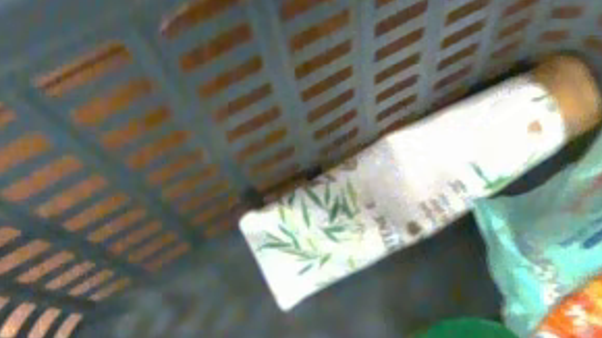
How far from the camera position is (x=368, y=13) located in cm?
25.7

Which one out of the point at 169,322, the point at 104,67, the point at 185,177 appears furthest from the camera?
the point at 169,322

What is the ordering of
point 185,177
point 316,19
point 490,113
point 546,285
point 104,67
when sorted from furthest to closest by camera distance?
point 490,113 > point 546,285 > point 185,177 > point 316,19 > point 104,67

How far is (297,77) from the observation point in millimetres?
276

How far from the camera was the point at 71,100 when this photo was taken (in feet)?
0.713

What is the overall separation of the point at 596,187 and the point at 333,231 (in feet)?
0.494

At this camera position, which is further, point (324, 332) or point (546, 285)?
point (324, 332)

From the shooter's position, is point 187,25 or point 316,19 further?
point 316,19

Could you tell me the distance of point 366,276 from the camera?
1.270ft

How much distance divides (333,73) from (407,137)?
0.339 ft

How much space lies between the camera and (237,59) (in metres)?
0.242

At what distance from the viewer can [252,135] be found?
301 mm

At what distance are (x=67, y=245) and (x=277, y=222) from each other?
9.4cm

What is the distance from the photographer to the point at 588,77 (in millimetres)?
362

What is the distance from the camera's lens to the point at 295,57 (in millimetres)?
261

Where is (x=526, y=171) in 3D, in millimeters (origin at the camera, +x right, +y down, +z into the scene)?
(135, 0, 391)

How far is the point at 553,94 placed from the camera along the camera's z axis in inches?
14.17

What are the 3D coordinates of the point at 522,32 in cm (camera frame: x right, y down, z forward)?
(11.6, -7.3, 34.9)

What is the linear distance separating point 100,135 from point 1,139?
0.104 feet

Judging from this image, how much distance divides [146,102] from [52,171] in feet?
0.135

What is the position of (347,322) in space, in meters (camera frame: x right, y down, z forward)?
(0.027, 0.088, 0.382)

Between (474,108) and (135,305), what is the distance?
21.7 centimetres

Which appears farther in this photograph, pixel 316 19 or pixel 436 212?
pixel 436 212
